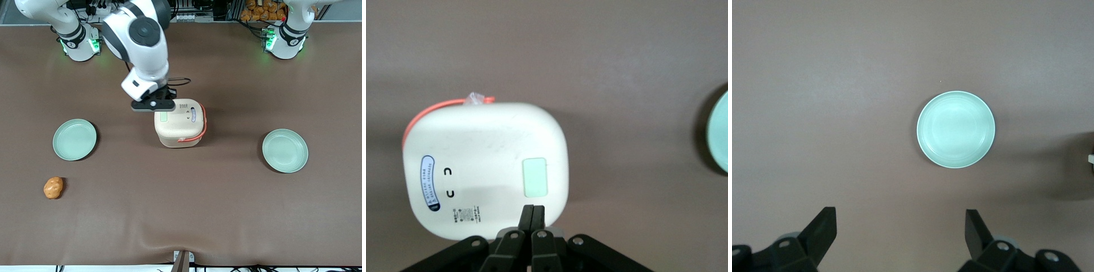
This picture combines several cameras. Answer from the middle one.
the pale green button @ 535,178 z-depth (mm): 224
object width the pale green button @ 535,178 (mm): 25
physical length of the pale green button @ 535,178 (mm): 41
